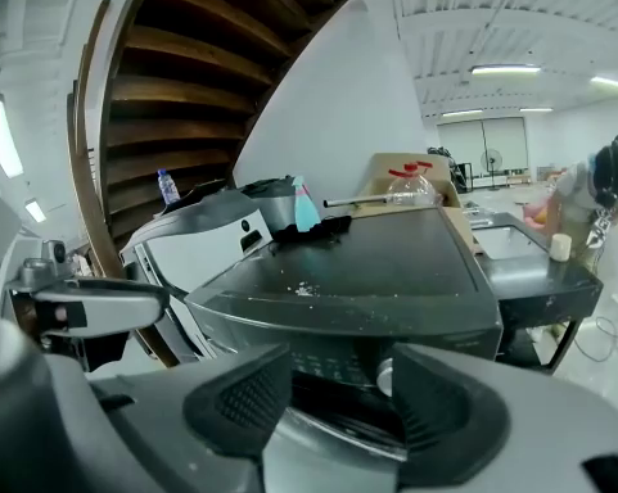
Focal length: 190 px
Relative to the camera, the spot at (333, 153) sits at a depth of one hundred fifty-one centimetres.
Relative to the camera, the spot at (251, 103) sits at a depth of one hundred forty-eight centimetres.
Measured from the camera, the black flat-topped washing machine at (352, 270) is thirty-three centimetres away.
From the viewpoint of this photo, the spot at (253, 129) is one hundred sixty-five centimetres away.
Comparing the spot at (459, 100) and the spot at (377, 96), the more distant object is the spot at (459, 100).
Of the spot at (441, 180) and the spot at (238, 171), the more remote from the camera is the spot at (238, 171).
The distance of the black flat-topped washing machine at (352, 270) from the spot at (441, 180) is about one hundred twenty centimetres.
